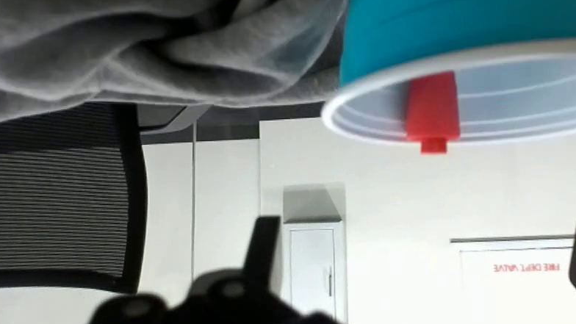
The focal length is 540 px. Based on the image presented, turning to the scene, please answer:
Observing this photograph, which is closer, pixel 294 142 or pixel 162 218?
pixel 294 142

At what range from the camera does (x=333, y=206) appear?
2.93m

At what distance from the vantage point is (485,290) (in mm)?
2647

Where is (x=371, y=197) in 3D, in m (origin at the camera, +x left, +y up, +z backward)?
(-0.452, -0.191, -2.878)

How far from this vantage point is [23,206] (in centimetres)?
100.3

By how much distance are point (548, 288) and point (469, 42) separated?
2837mm

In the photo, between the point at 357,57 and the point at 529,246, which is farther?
the point at 529,246

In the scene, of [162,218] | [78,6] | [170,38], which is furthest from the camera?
[162,218]

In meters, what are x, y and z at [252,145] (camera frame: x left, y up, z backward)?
(0.206, 0.099, -3.211)

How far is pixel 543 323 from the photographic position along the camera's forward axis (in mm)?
2551

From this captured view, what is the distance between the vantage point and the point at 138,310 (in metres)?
0.11

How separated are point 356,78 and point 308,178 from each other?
2.88m

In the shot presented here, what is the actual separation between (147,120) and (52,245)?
28.6cm

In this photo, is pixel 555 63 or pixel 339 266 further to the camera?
pixel 339 266

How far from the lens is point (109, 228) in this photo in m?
1.05

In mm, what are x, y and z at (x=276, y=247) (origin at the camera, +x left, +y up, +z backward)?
(3, -22, -138)

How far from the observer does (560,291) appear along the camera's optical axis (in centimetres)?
255.5

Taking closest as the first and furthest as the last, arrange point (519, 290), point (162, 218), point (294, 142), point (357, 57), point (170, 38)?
point (357, 57) → point (170, 38) → point (519, 290) → point (294, 142) → point (162, 218)

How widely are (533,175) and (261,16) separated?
9.227 ft

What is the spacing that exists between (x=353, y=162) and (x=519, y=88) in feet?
9.13

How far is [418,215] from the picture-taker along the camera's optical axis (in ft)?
9.14

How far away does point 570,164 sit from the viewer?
8.611 ft
